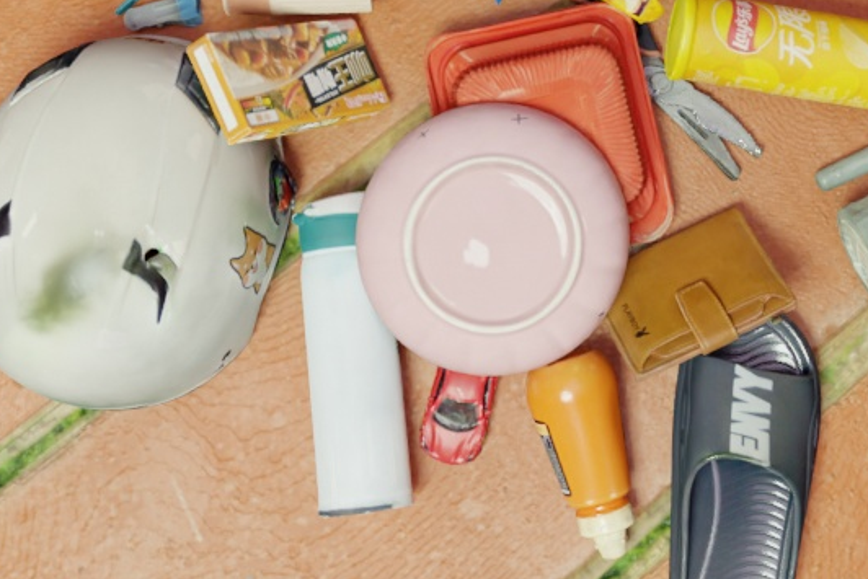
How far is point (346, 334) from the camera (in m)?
1.03
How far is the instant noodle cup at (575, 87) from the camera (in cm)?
110.0
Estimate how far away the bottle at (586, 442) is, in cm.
107.6
